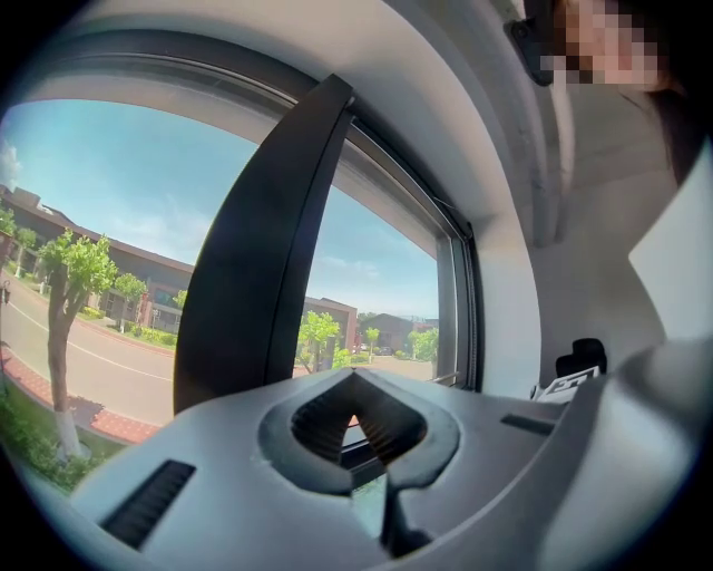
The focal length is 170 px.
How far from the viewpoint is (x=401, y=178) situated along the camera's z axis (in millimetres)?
542

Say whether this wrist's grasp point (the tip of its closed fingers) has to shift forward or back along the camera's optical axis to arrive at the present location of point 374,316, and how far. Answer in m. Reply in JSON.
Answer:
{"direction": "forward", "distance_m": 0.439}

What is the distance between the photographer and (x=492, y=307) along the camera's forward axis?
0.636m

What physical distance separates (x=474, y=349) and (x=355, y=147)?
2.966 feet

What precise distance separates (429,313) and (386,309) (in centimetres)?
27.9

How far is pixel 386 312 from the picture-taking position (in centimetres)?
57.7

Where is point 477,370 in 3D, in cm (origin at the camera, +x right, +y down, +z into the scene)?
(54.9, 38.4, 59.2)

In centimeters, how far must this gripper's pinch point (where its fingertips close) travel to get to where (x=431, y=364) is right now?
78.0

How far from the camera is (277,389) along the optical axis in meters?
0.072

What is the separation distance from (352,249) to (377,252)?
102 millimetres

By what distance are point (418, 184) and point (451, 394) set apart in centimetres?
60.7

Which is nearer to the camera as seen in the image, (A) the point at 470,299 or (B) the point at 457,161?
(B) the point at 457,161

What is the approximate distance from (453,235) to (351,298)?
0.700 metres

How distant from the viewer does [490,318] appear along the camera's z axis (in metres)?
0.632

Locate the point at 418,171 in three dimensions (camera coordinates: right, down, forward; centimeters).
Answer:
(21.9, -37.8, 47.9)

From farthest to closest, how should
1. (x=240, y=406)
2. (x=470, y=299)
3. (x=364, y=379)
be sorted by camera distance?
1. (x=470, y=299)
2. (x=364, y=379)
3. (x=240, y=406)

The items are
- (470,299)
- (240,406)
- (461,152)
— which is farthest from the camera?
(470,299)

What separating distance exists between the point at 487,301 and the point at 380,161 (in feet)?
2.472

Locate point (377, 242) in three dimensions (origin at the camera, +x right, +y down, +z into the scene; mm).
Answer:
(85, -147, 579)

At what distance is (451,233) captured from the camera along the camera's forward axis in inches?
31.47

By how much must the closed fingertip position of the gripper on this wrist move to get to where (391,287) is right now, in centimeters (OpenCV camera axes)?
(13.3, -4.2, 49.2)

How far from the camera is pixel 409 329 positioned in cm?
64.0

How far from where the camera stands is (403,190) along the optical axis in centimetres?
60.3

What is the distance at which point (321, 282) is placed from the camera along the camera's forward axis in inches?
17.83

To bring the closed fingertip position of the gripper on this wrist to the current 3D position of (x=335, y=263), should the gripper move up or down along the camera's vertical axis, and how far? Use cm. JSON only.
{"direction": "up", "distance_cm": 11.2}

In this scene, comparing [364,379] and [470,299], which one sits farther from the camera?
[470,299]

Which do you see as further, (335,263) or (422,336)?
(422,336)
